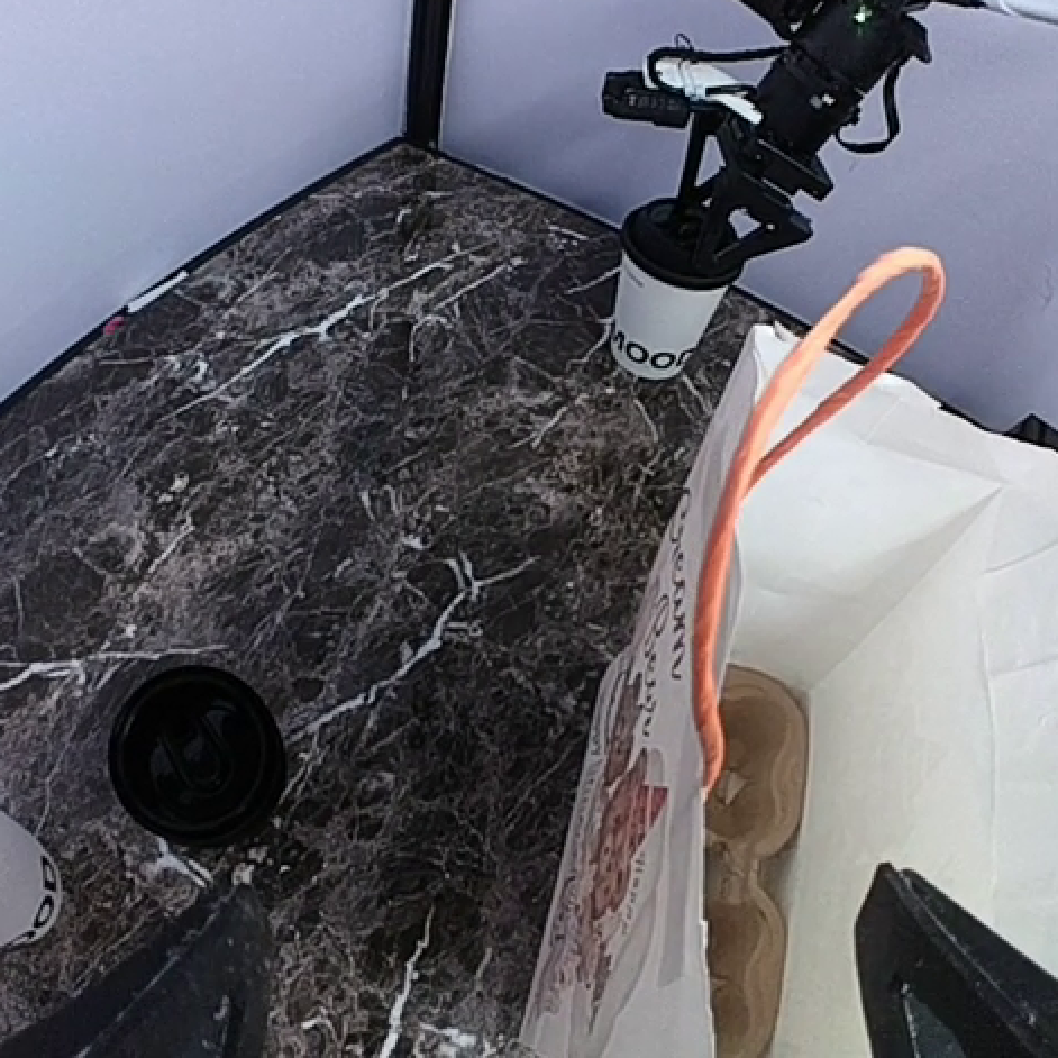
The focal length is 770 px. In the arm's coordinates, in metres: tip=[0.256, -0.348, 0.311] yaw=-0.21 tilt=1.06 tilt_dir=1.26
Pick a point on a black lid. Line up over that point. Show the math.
Black lid: pixel (196, 744)
Where the gripper would land: (463, 987)
Offset right in the image ≈ -0.142 m
Offset up in the image ≈ 0.107 m
Image right, in the arm's axes = (cos(yaw), sin(yaw)) = (cos(-0.21), sin(-0.21)) = (0.978, -0.208)
Image up, in the arm's axes = (-sin(yaw), cos(yaw)) = (0.208, 0.978)
Move = offset right × image right + offset up × image up = -0.142 × (0.978, -0.208) + 0.107 × (0.208, 0.978) = (-0.117, 0.134) m
New position = tip + move = (0.256, -0.348) + (-0.117, 0.134) = (0.139, -0.214) m
Length of the move = √((-0.117)² + 0.134²) = 0.178 m
Lined up before moving (within 0.02 m)? 0.178 ≥ 0.02, so no
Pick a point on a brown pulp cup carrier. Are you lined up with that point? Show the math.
Brown pulp cup carrier: pixel (755, 800)
Where the gripper would land: (463, 987)
Offset right in the image ≈ 0.135 m
Offset up in the image ≈ 0.084 m
Image right, in the arm's axes = (cos(yaw), sin(yaw)) = (cos(-0.21), sin(-0.21)) = (0.978, -0.208)
Image up, in the arm's axes = (-sin(yaw), cos(yaw)) = (0.208, 0.978)
Move = offset right × image right + offset up × image up = 0.135 × (0.978, -0.208) + 0.084 × (0.208, 0.978) = (0.150, 0.054) m
New position = tip + move = (0.256, -0.348) + (0.150, 0.054) = (0.406, -0.294) m
Length of the move = √(0.150² + 0.054²) = 0.159 m
Lined up (within 0.02 m)? 0.159 ≥ 0.02, so no
